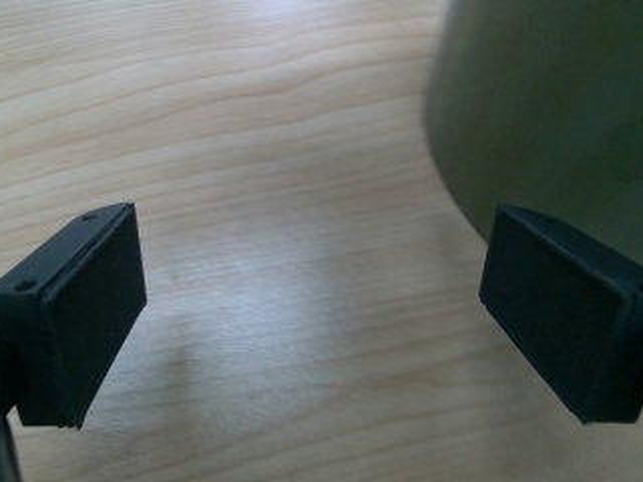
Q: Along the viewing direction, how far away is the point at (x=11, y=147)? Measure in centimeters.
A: 13.4 centimeters
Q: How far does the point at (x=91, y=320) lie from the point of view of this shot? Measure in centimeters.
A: 7.5 centimeters
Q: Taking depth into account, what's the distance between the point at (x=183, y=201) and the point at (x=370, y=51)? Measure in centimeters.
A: 9.7 centimeters
